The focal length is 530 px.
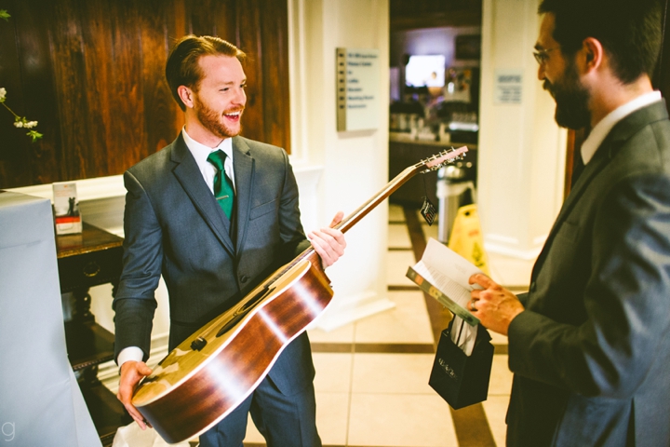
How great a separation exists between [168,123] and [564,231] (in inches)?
94.3

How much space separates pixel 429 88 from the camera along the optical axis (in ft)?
25.3

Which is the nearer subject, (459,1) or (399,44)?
(459,1)

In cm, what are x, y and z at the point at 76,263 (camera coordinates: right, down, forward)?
(-104, 16, 213)

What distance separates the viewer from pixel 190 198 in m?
1.49

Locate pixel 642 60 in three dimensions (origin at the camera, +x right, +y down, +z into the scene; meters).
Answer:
(0.57, -0.30, 0.98)

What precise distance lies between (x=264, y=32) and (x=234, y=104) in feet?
6.40

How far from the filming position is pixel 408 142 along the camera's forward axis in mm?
7227

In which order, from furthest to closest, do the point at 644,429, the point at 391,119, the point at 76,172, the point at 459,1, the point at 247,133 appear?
1. the point at 391,119
2. the point at 459,1
3. the point at 247,133
4. the point at 76,172
5. the point at 644,429

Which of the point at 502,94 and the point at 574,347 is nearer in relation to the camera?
the point at 574,347

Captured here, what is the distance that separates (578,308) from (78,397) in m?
1.00

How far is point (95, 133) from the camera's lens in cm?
270

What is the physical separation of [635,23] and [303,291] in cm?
90

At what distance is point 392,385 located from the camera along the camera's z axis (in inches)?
116

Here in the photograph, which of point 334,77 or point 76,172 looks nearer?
point 76,172

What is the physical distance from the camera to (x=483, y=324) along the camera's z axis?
1185 mm

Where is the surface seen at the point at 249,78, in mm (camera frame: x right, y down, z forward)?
(-525, -893, 3264)

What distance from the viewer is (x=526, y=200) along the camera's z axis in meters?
5.00

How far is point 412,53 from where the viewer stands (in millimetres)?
7973

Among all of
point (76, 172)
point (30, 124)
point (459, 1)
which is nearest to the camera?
point (30, 124)

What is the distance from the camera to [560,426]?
107cm

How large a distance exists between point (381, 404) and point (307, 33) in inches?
89.5

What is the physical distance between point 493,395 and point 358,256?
132 centimetres
